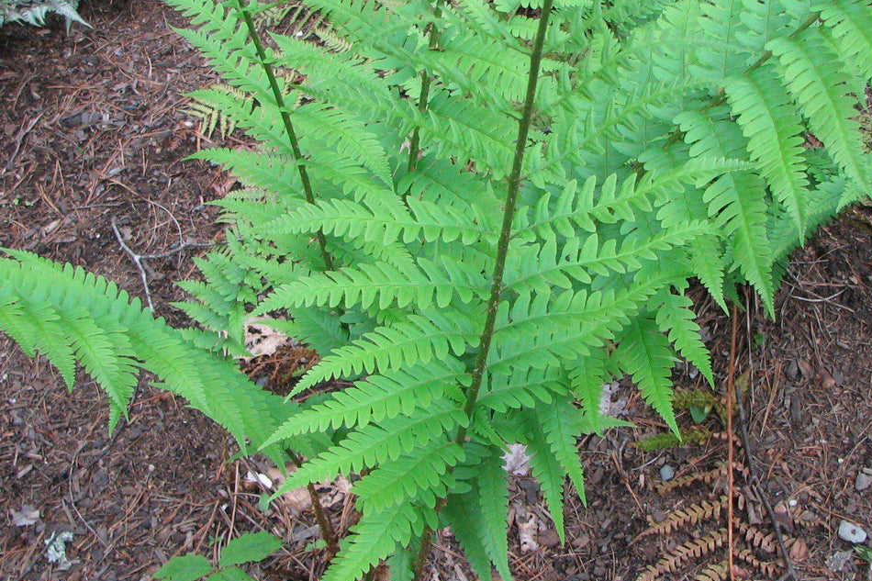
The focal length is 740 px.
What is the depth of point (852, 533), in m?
2.619
